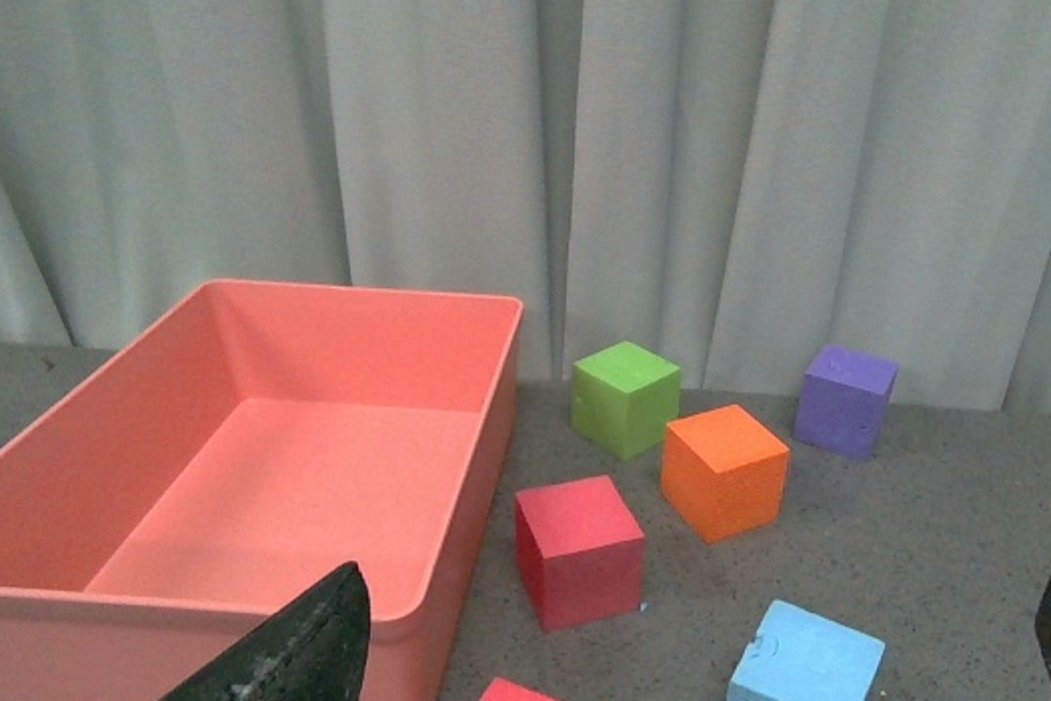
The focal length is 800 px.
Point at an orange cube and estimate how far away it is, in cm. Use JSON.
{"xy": [725, 467], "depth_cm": 50.6}
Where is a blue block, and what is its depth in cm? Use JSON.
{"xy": [805, 675], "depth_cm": 36.9}
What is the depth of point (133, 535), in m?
0.511
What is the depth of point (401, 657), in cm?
34.8
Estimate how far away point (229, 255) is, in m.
0.651
